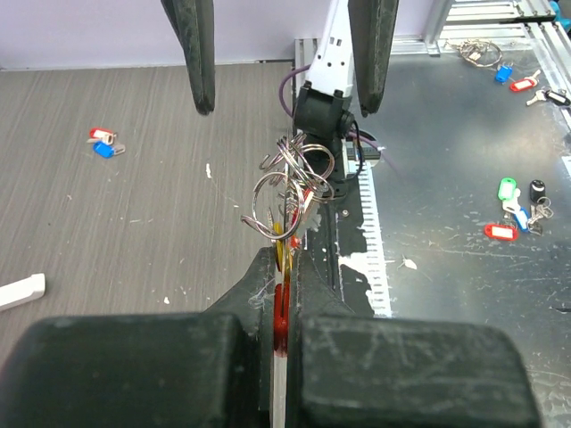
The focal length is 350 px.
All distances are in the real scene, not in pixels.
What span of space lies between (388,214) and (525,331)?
24.8 cm

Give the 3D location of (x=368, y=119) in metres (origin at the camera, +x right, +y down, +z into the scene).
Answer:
(0.156, -0.182, 0.662)

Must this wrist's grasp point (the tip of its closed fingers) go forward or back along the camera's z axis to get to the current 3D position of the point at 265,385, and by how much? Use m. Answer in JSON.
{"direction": "back", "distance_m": 0.085}

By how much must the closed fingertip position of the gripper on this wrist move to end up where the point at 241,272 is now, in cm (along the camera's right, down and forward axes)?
(-6.6, 7.0, 38.5)

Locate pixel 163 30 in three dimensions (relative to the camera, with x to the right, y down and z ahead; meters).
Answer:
(-0.258, -0.392, 0.733)

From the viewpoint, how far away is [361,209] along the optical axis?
574 mm

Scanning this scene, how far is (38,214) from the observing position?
1.951 ft

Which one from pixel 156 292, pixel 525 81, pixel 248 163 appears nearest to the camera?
pixel 156 292

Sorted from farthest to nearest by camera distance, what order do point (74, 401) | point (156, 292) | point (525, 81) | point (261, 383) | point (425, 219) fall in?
point (525, 81), point (425, 219), point (156, 292), point (261, 383), point (74, 401)

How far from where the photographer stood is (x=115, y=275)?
539 mm

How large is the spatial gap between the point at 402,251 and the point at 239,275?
9.97 inches

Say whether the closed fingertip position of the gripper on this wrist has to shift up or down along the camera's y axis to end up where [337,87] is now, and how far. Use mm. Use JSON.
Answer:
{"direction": "up", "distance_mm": 194}

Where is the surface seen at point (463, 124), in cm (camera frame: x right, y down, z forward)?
(33.3, -17.1, 65.0)

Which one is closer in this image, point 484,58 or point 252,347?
point 252,347

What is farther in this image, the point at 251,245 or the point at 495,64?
the point at 495,64

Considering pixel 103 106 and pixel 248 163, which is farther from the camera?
pixel 103 106

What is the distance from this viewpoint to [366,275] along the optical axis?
1.717ft

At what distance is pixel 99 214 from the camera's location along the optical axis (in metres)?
0.591

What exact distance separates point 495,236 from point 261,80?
525 mm

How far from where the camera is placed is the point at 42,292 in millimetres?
514

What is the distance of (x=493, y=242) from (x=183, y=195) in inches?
20.06

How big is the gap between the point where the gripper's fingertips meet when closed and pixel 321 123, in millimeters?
391

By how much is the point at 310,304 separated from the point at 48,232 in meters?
0.635

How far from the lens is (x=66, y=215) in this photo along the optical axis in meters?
0.592

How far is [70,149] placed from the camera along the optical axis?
2.159ft

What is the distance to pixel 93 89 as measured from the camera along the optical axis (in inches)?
28.82

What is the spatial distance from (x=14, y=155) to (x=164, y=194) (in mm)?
319
